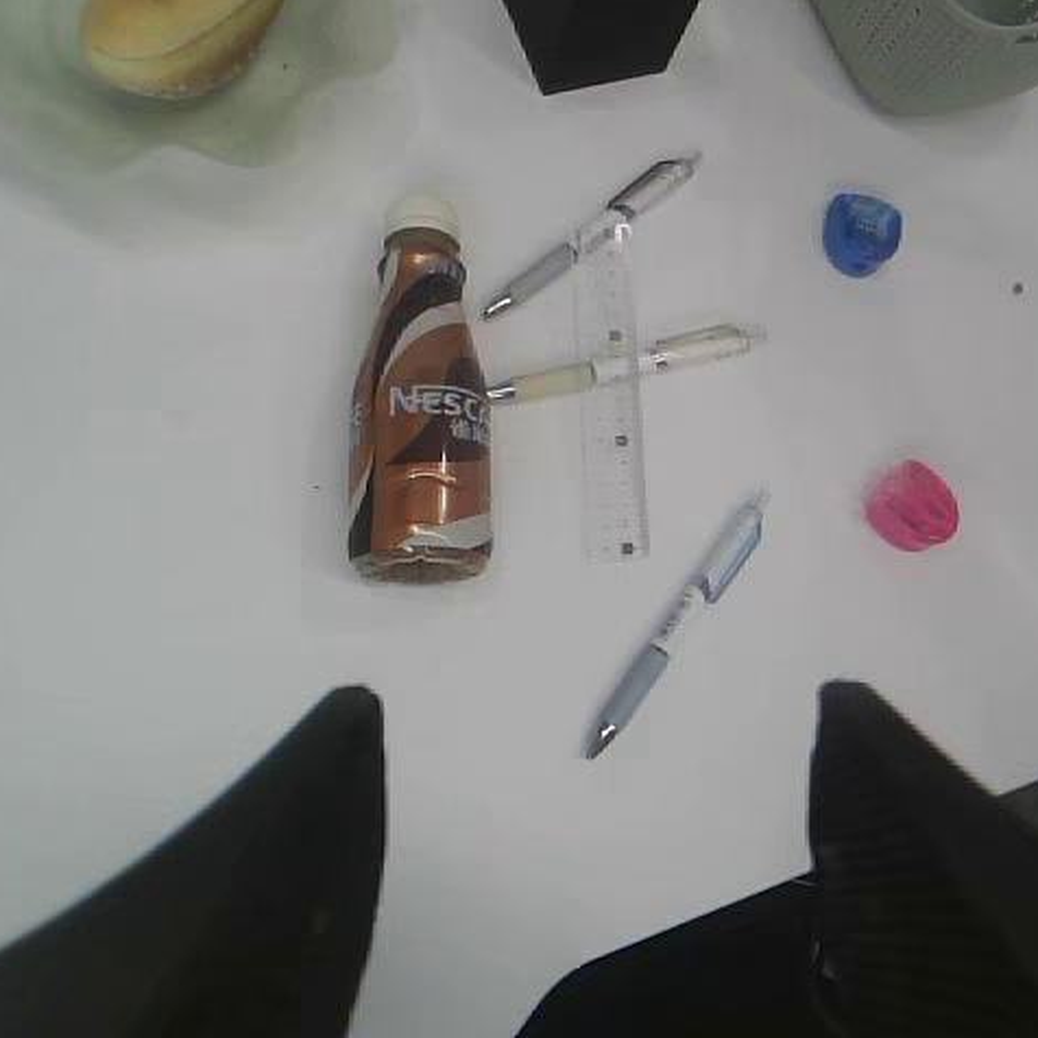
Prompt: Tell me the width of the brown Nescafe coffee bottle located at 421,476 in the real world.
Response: 5.1 cm

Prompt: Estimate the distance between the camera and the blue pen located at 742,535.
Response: 49.0 cm

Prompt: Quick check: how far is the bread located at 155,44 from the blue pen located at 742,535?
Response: 32.0 cm

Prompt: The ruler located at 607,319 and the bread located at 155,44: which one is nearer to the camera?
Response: the bread

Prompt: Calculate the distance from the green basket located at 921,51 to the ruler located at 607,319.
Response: 20.8 cm

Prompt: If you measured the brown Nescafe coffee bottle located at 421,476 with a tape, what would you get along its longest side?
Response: 16.4 cm

